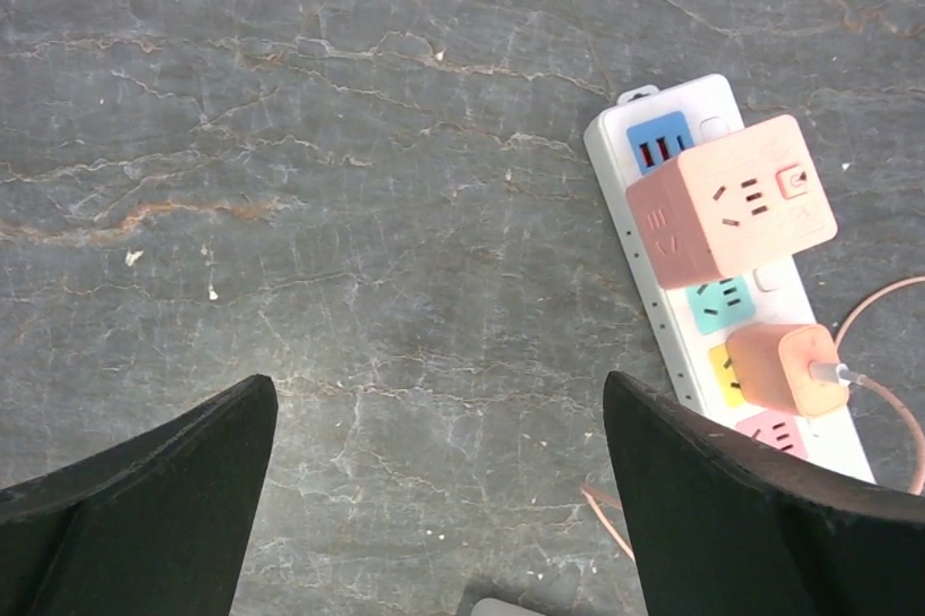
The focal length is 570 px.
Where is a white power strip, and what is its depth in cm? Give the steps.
Pixel: (659, 122)
Opposite edges: (652, 322), (796, 270)
Size in pixels = sqrt((796 - 652)^2 + (322 - 270)^2) = 153 px
Real size ≈ 8.1 cm
Distance = focal length * real size / size in pixels = 570 * 8.1 / 153 = 30.2 cm
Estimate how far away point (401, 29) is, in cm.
32.6
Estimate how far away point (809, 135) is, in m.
0.344
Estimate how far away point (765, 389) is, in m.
0.281
